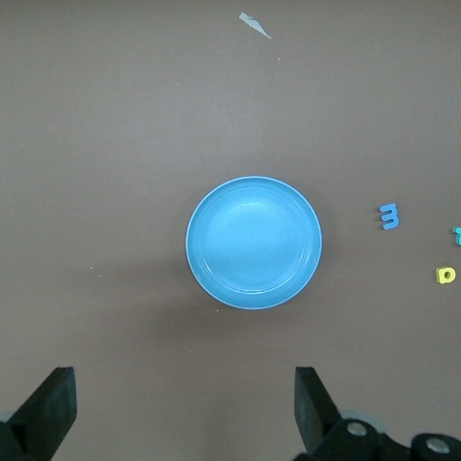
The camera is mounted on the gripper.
Relative to the end effector, the blue plate near (x=254, y=234) falls on the right.
To be aimed dead at the blue plate near (x=254, y=234), I should move in my camera view up.
The blue plate near (x=254, y=234) has a depth from the camera of 55.9 centimetres.
